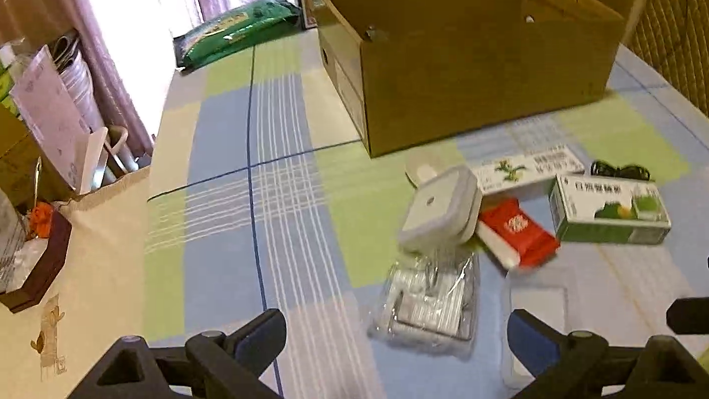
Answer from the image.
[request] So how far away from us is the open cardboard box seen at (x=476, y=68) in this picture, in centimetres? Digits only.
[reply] 33.0
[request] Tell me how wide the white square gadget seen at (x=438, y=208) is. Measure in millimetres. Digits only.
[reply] 60
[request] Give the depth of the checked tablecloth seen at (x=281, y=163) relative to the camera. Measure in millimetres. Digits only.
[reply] 376
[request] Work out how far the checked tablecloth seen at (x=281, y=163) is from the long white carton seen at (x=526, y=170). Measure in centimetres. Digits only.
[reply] 24.6
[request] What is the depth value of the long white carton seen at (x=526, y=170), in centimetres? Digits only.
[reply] 32.8
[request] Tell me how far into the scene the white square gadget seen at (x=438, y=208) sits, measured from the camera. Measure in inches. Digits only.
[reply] 10.7
